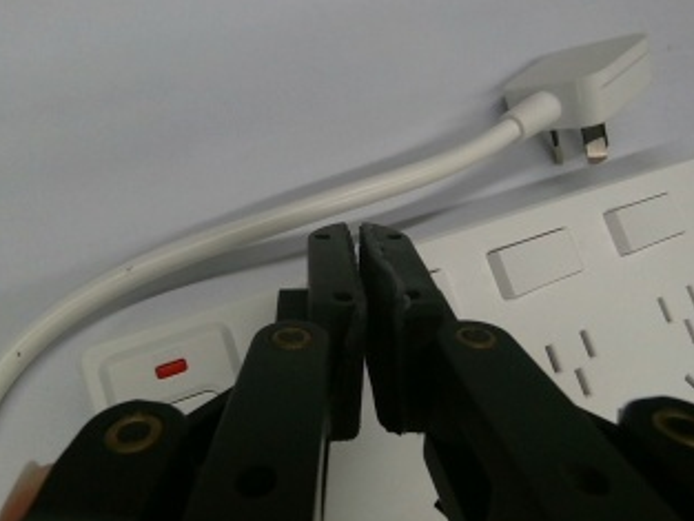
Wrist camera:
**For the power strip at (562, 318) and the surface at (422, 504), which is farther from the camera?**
The power strip at (562, 318)

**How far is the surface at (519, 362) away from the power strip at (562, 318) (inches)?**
Roughly 3.1 in

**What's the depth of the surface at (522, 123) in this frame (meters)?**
Roughly 0.149 m

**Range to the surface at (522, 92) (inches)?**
Roughly 6.4 in

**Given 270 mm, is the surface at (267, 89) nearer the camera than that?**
Yep

